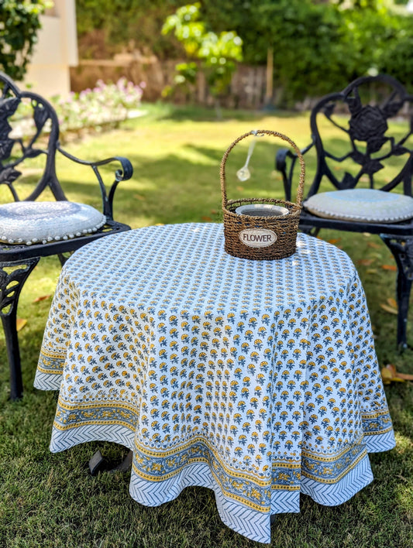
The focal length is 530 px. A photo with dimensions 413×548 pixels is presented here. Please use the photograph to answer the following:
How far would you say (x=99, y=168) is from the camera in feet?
21.7

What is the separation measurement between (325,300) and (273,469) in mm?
584

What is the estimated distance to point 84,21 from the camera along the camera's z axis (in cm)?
1366

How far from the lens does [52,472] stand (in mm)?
2105

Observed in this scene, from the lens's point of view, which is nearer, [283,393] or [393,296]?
[283,393]

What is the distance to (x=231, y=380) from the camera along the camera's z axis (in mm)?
1642

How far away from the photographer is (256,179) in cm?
646

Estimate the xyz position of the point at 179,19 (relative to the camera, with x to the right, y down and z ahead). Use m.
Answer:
(-0.56, -5.29, 11.03)

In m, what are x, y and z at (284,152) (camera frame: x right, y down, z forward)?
(0.47, -0.73, 3.17)

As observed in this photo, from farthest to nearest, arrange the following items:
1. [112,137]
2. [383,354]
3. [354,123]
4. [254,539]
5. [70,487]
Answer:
1. [112,137]
2. [354,123]
3. [383,354]
4. [70,487]
5. [254,539]

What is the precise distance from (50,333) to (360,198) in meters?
1.91

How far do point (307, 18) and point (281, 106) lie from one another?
1.99 meters

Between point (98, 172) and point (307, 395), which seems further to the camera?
point (98, 172)

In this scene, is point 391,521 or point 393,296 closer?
point 391,521

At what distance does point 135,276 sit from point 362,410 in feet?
3.39

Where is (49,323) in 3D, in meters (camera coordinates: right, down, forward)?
(-0.61, 0.19, 2.06)

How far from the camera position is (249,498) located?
166cm

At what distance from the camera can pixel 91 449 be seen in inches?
88.1

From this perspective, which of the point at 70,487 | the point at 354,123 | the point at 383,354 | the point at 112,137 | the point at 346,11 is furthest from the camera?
the point at 346,11

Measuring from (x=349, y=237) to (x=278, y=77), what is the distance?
30.3 ft

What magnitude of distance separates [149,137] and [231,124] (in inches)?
87.3

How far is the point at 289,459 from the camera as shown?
5.73 feet

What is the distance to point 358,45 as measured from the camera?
38.8 feet
